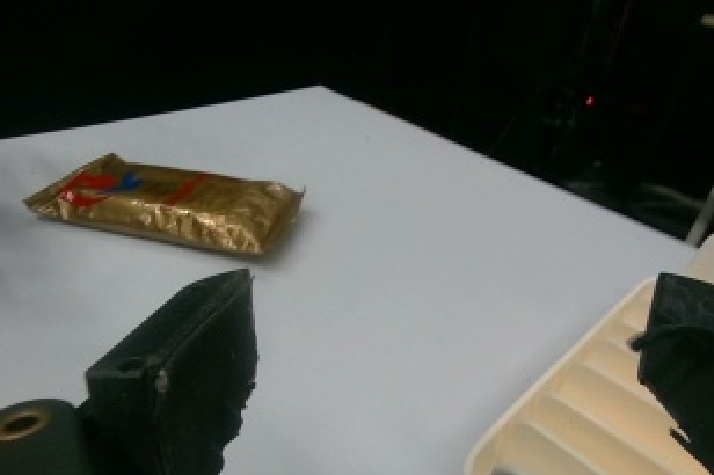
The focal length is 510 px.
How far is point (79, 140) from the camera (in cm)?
50.7
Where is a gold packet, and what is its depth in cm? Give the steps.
Pixel: (198, 209)
Endpoints: (55, 183), (293, 224)
Apparent span = sqrt((293 - 55)**2 + (224 - 183)**2) = 242 px
Actual span ~ 18.8 cm
Depth = focal length * actual span / apparent span = 510 * 18.8 / 242 = 39.6 cm
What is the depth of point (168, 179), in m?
0.404
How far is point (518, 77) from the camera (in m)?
1.603
